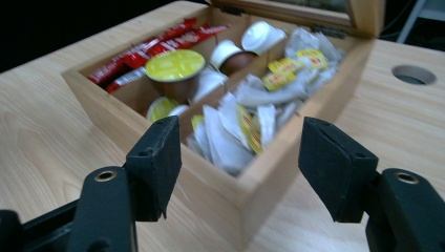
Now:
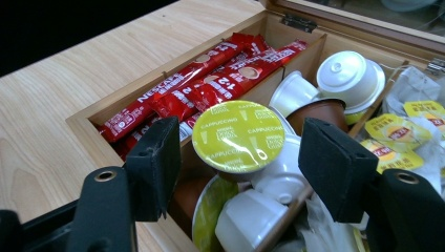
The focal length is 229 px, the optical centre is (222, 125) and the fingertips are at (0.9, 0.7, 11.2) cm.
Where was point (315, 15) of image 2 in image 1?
[241, 4]
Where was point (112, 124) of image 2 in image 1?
[95, 75]
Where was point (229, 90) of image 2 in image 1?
[174, 48]
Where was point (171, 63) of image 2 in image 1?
[137, 38]
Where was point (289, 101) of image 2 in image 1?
[221, 58]
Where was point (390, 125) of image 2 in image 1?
[285, 64]
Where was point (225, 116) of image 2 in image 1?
[167, 57]
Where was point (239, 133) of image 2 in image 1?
[174, 63]
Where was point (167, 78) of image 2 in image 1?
[133, 46]
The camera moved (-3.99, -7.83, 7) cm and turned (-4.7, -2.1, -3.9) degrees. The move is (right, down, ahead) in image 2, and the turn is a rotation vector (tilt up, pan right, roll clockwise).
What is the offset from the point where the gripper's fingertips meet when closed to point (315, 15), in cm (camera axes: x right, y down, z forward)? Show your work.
Same point in image 1: (241, 4)
Lens distortion: small
With the camera's turn undone = (241, 4) rotated by (4.7, 2.1, 3.9) degrees = (260, -20)
Shift in x = 260 - 315 = -55 px
Pixels from centre = 260 - 222 = 38 px
Depth = (focal length × move right - pixels from centre × move ahead) / shift = (229 × (-3.99) - 38 × 7) / (-55) = (-913.71 - 266) / (-55) = -1179.71 / (-55) = 21.4 cm
Right of the camera ≈ 8.8 cm
Down from the camera ≈ -10.5 cm
From the fingertips = (right, down, depth) - fingertips = (8.8, -10.5, 21.4) - (0.9, 0.7, 11.2) = (7.9, -11.2, 10.2) cm
Between the fingers? no
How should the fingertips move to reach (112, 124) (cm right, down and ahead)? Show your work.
Same point in image 1: (95, 75)
Lens distortion: small
With the camera's turn undone = (95, 75) rotated by (4.7, 2.1, 3.9) degrees = (107, 48)
Shift in y = 48 - 124 = -76 px
Pixels from centre = 48 - 125 = -77 px
Depth = (focal length × move down - pixels from centre × move ahead) / shift = (229 × (-7.83) - (-77) × 7) / (-76) = (-1793.07 - (-539)) / (-76) = -1254.07 / (-76) = 16.5 cm
Right of the camera = (x - centre x) × depth / focal length = (112 - 222) × 16.5 / 229 = -7.9 cm
Down from the camera = (y - centre y) × depth / focal length = (124 - 125) × 16.5 / 229 = -0.1 cm
From the fingertips = (right, down, depth) - fingertips = (-7.9, -0.1, 16.5) - (0.9, 0.7, 11.2) = (-8.8, -0.8, 5.3) cm
Between the fingers? no
